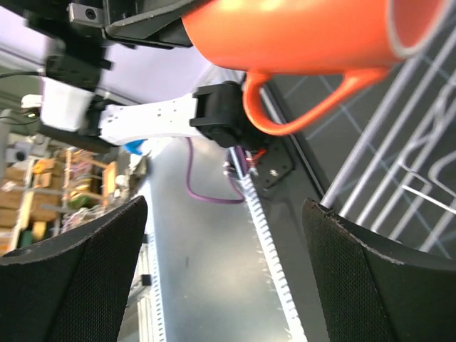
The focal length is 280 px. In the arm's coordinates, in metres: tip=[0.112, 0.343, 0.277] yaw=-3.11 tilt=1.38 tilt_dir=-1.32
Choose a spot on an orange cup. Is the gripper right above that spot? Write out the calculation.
Orange cup: at (352, 38)
Going straight down, the gripper lands at: (402, 249)
Gap right in the image ~ 0.084 m (measured in the arm's xy plane; from this camera angle, the point appears left of the landing spot)
Gap up in the image ~ 0.042 m
Image right, in the arm's axes = (cos(yaw), sin(yaw)) = (cos(-3.11), sin(-3.11)) = (-1.000, -0.032)
Image up, in the arm's axes = (-sin(yaw), cos(yaw)) = (0.032, -1.000)
Move = gap right * image right + gap up * image up = 0.084 * (-1.000, -0.032) + 0.042 * (0.032, -1.000) = (-0.083, -0.045) m
New position = tip + move = (0.112, 0.343) + (-0.083, -0.045) = (0.029, 0.298) m
Length of the move = sqrt((-0.083)**2 + (-0.045)**2) = 0.094 m
Lined up (within 0.02 m)? 0.094 >= 0.02, so no
